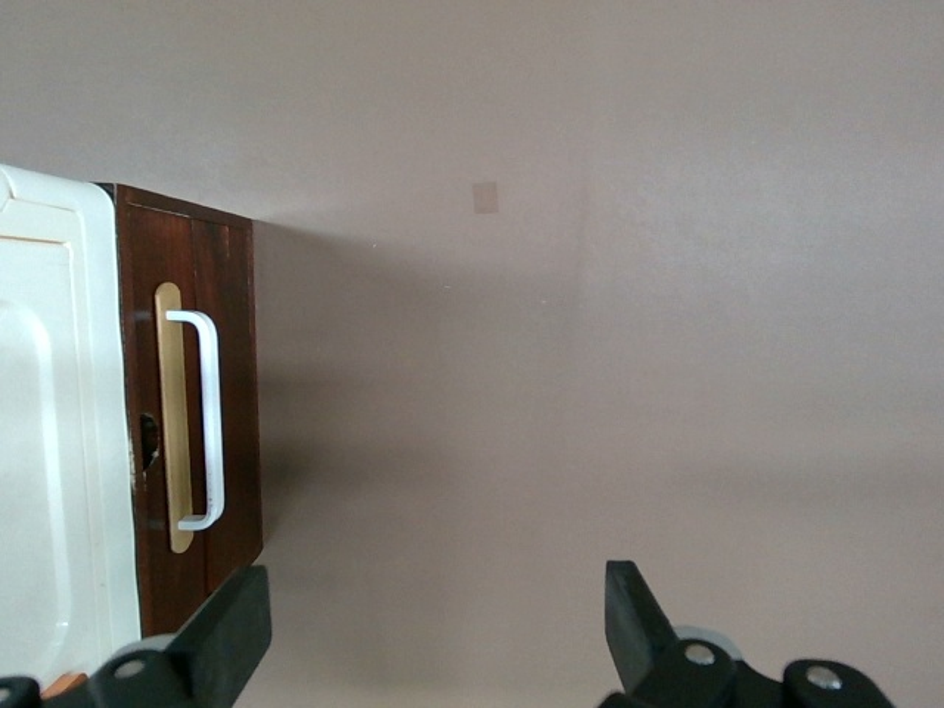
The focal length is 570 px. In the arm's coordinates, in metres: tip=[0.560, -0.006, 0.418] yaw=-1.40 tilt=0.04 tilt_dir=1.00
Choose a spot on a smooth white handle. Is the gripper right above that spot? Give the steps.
Smooth white handle: at (201, 320)
Going straight down, the gripper lands at: (473, 355)
Gap right in the image ≈ -0.195 m
Gap up in the image ≈ 0.048 m
Image right, in the arm's axes = (cos(yaw), sin(yaw)) = (cos(-1.40), sin(-1.40)) = (0.170, -0.985)
Image up, in the arm's axes = (-sin(yaw), cos(yaw)) = (0.985, 0.170)
Move = gap right × image right + gap up × image up = -0.195 × (0.170, -0.985) + 0.048 × (0.985, 0.170) = (0.014, 0.200) m
New position = tip + move = (0.560, -0.006) + (0.014, 0.200) = (0.574, 0.194) m
Length of the move = √(0.014² + 0.200²) = 0.200 m
Lined up (within 0.02 m)? 0.200 ≥ 0.02, so no
